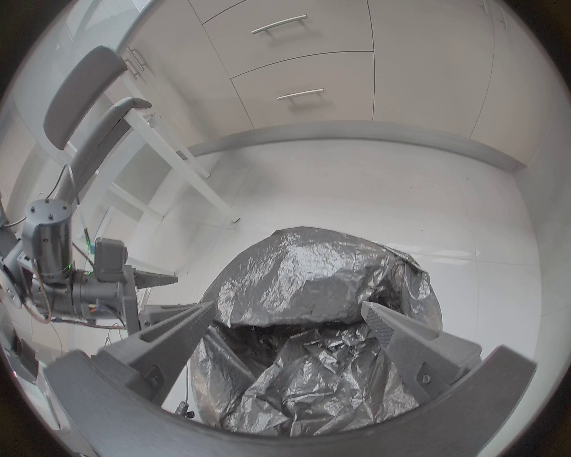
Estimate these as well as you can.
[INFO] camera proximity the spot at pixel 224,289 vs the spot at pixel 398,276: the spot at pixel 398,276
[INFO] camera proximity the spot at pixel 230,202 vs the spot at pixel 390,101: the spot at pixel 390,101
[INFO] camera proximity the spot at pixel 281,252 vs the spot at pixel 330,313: the spot at pixel 330,313
